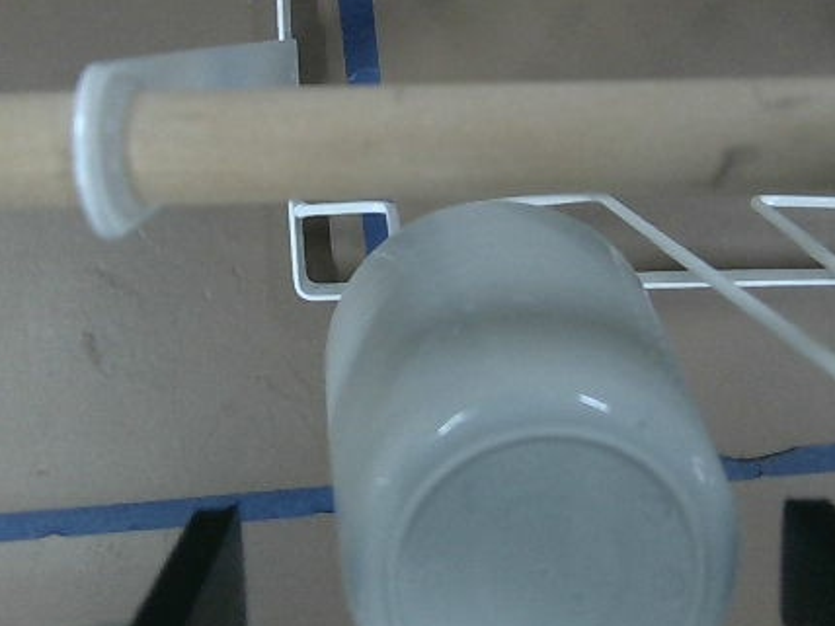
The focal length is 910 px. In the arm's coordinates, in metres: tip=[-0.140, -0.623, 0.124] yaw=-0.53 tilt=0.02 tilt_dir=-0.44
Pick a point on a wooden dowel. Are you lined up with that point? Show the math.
Wooden dowel: pixel (592, 131)
Spot straight below the gripper: (505, 525)
Gap right in the picture ≈ 0.006 m
Gap up in the picture ≈ 0.071 m
Picture right, in the arm's axes = (cos(yaw), sin(yaw)) = (cos(-0.53), sin(-0.53)) = (0.863, -0.506)
Picture up, in the arm's axes = (-sin(yaw), cos(yaw)) = (0.506, 0.863)
Move = gap right × picture right + gap up × picture up = 0.006 × (0.863, -0.506) + 0.071 × (0.506, 0.863) = (0.041, 0.058) m
Goal = tip + move = (-0.140, -0.623) + (0.041, 0.058) = (-0.099, -0.565) m
Distance to move = √(0.041² + 0.058²) = 0.071 m
Lined up (within 0.02 m)? 0.071 ≥ 0.02, so no
